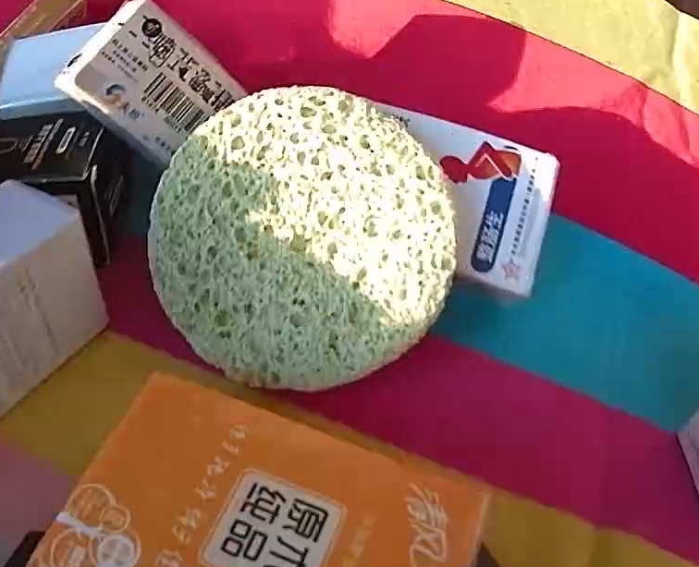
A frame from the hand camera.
Q1. Out of the point at (x=59, y=27) and the point at (x=619, y=426), which one is the farther away?
A1. The point at (x=59, y=27)

Q2. Is distance camera to the orange tissue pack at pixel (x=264, y=540) smaller than 6.8 cm? True or false?
A2. False

Q3. how about the green sponge at pixel (x=301, y=235), is it farther than 30 cm from the camera
True or false?
A3. False

Q4. How far away does the point at (x=570, y=311) sit from the point where this was shot? Roughly is fine.
A4. About 18 cm

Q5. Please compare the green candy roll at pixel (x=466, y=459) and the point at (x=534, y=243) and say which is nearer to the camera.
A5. I can't see the green candy roll here.

